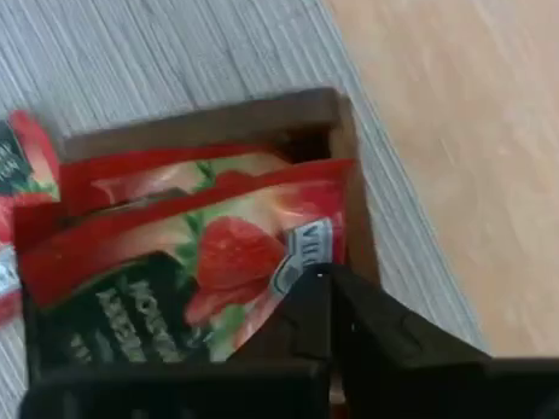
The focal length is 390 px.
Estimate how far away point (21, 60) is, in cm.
15.9
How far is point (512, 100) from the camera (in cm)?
15.0
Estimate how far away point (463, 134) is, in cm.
15.2
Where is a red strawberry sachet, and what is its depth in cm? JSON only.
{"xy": [180, 268], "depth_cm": 9.6}
